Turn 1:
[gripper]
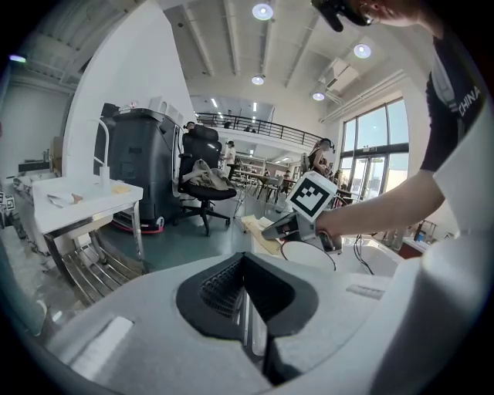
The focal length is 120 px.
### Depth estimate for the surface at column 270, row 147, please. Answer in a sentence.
The depth is 574 cm.

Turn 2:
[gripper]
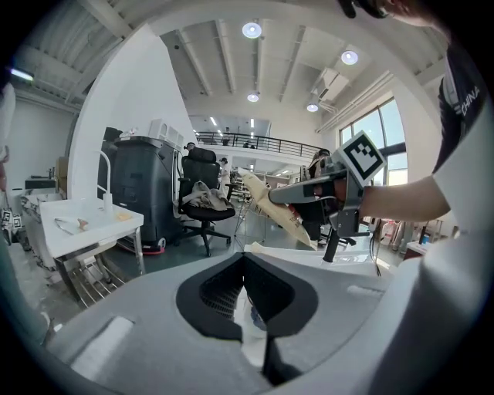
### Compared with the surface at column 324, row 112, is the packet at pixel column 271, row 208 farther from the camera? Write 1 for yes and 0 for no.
0

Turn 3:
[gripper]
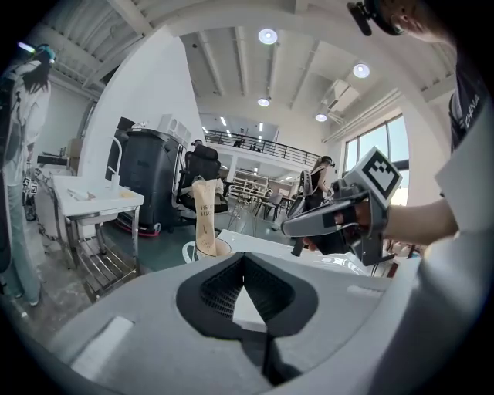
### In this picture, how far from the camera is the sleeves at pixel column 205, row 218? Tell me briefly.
Roughly 20 cm from the viewpoint.

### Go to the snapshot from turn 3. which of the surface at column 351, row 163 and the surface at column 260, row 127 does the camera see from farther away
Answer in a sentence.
I think the surface at column 260, row 127.

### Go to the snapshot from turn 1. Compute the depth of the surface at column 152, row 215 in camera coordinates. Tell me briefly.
About 84 cm.

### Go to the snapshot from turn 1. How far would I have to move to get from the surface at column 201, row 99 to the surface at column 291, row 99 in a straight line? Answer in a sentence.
They're about 484 cm apart.

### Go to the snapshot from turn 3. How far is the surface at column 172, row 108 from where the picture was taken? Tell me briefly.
Approximately 207 cm.

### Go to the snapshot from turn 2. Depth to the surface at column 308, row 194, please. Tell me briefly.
16 cm from the camera.

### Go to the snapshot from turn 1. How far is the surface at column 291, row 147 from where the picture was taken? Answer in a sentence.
It's 544 cm away.

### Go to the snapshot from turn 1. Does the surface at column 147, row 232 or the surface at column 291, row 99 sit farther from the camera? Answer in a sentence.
That's the surface at column 291, row 99.

